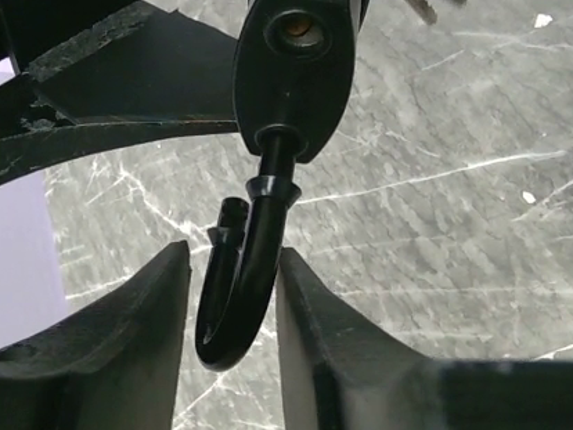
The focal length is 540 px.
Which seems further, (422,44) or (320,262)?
(320,262)

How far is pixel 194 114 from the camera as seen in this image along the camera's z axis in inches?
5.90

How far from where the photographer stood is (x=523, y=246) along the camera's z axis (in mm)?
332

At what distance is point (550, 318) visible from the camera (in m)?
0.322

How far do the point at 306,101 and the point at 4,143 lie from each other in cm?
8.0

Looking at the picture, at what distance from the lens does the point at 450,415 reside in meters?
0.033

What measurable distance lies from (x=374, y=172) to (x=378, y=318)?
4.18 inches

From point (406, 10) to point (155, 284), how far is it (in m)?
0.341

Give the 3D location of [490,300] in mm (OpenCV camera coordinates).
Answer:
(126, 53, 344)

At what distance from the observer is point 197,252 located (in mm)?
535

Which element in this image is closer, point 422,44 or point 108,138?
point 108,138

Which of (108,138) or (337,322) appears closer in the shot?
(337,322)

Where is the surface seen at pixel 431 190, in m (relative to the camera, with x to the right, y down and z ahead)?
(0.097, -0.017, 0.372)

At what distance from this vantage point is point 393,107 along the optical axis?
0.394 metres

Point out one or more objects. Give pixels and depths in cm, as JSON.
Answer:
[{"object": "padlock", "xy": [295, 26], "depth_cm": 10.6}]

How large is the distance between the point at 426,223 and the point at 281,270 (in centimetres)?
25.9

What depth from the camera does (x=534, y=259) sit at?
328 mm

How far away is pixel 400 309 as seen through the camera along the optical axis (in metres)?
0.385
